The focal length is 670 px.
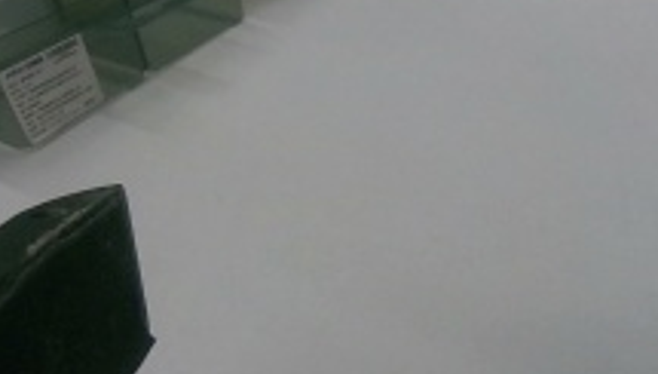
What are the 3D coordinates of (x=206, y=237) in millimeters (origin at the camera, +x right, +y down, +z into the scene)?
(-38, 16, 216)

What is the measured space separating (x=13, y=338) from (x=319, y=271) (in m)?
0.133

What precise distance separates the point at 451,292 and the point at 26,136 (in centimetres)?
16.9

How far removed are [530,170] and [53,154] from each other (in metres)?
0.175

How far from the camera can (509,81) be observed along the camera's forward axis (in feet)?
0.872

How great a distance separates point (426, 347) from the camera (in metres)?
0.170

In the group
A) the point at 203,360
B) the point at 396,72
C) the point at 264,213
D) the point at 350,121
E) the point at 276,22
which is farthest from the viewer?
the point at 276,22

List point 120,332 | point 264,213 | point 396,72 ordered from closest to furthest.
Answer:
point 120,332
point 264,213
point 396,72

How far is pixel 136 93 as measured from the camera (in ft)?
0.963

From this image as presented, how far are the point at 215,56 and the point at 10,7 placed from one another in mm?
81

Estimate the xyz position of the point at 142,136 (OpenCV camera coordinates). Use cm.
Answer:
(-7.0, -1.9, 26.7)

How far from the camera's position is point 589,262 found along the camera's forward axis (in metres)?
0.184

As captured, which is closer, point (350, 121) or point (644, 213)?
point (644, 213)

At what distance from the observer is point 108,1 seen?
0.892 ft

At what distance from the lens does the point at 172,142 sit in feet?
0.857

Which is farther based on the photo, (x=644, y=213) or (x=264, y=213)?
(x=264, y=213)

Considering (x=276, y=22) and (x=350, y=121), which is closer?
(x=350, y=121)

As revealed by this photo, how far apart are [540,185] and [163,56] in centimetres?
17.4

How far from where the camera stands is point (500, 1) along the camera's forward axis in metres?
0.326

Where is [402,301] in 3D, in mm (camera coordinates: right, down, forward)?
(21, 32, 184)

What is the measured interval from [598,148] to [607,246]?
4.9 centimetres

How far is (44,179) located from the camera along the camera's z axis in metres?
0.251

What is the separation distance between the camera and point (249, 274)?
201mm
